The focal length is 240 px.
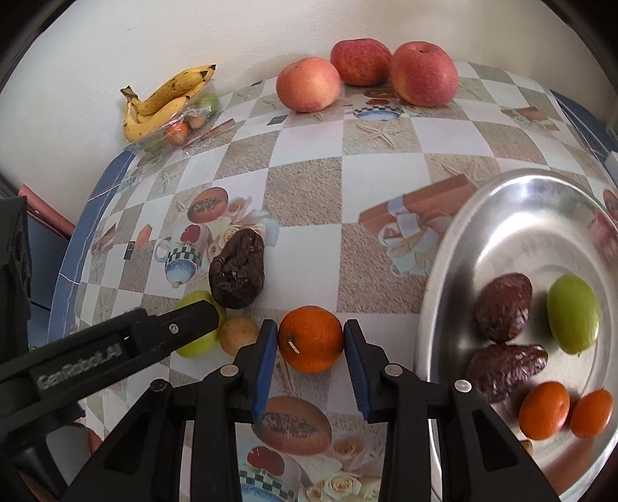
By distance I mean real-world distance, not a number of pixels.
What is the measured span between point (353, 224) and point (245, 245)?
76 millimetres

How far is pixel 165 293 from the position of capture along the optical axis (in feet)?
0.649

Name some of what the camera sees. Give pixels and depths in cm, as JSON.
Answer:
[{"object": "orange", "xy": [310, 338], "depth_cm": 11.3}]

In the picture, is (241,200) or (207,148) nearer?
(241,200)

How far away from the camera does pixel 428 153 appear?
0.160 meters

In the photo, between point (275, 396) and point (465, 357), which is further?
point (275, 396)

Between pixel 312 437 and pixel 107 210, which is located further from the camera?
pixel 107 210

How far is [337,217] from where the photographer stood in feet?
0.553

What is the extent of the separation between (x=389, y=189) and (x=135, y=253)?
28.6cm

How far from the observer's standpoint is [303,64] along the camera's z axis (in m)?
0.186

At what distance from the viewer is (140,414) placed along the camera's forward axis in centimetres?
5.0

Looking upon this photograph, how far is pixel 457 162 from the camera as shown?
0.149 meters

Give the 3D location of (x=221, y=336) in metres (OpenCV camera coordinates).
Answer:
(-0.055, 0.045, 0.139)

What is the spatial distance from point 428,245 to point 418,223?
1.7 centimetres

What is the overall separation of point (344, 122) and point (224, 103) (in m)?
0.269

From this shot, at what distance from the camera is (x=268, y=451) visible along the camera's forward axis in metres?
0.120

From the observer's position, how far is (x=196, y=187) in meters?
0.236

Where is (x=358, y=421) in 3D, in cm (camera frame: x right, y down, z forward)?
(3.0, 9.2, 11.6)
